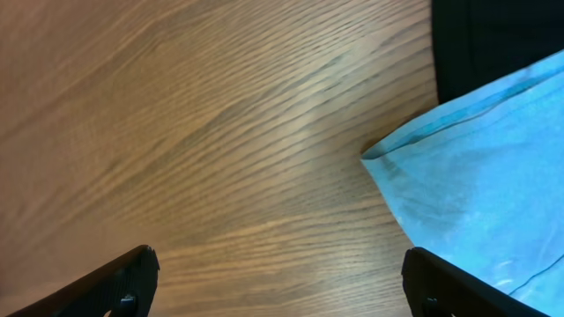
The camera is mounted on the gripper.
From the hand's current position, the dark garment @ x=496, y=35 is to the right.
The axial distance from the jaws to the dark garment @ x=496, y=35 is 14 centimeters.
